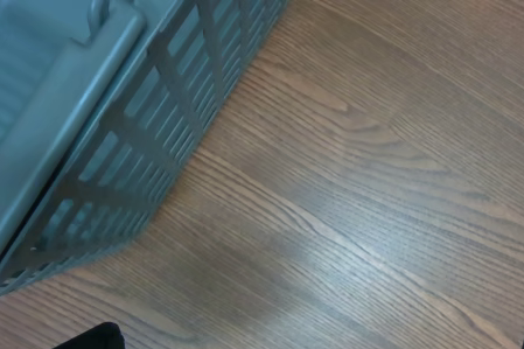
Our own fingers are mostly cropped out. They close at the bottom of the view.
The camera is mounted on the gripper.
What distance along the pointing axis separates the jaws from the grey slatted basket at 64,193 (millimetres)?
74mm or so.
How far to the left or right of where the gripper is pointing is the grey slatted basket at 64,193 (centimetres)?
Roughly 10.5cm left for the grey slatted basket at 64,193.
